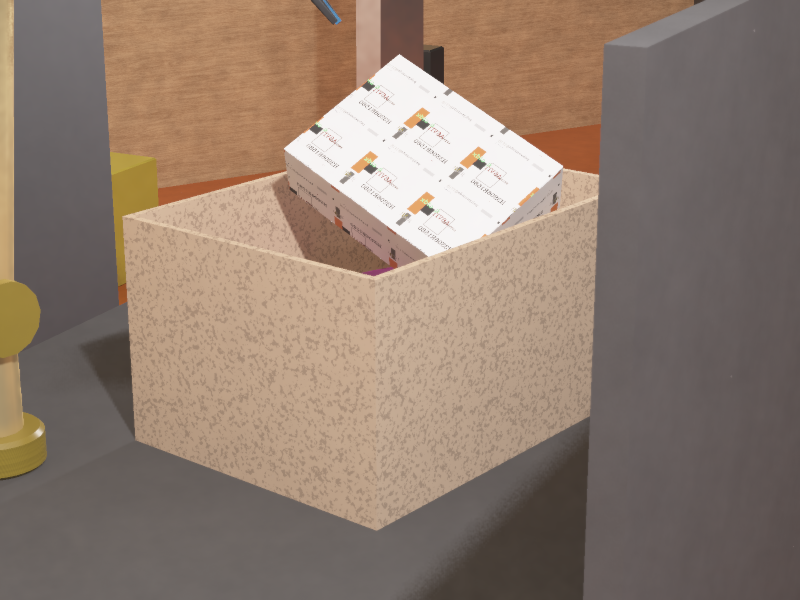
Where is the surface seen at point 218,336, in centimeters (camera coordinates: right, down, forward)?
(-15.9, 3.2, 144.3)

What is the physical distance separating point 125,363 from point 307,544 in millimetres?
474

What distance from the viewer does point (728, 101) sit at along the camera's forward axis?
2.773ft

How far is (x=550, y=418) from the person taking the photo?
1555 mm

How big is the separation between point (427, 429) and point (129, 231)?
33.0 centimetres

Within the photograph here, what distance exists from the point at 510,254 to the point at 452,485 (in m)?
0.21

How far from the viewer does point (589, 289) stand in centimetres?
156.2

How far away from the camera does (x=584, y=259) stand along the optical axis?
1.54 meters

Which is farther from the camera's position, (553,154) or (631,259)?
(553,154)

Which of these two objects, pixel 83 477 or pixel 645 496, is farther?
pixel 83 477

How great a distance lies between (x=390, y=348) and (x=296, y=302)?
9.2 cm

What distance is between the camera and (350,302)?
132.9 cm

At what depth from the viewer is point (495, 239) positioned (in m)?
1.42

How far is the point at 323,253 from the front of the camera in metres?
1.70

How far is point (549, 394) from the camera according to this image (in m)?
1.54

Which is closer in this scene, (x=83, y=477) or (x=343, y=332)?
(x=343, y=332)

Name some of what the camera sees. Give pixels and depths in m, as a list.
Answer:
- box (418, 168): 1.521 m

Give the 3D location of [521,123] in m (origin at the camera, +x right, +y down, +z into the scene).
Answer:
(0.420, -0.610, 5.676)
